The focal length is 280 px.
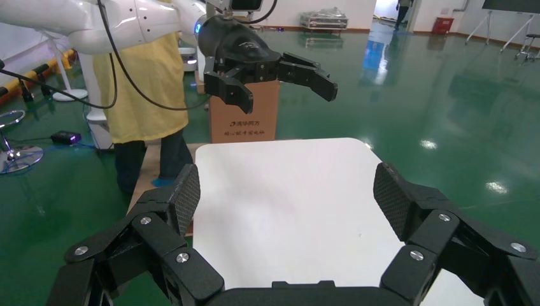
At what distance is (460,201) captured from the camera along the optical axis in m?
1.948

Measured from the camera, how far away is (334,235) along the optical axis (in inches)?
24.58

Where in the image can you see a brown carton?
(244, 118)

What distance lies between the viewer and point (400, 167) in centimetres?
228.5
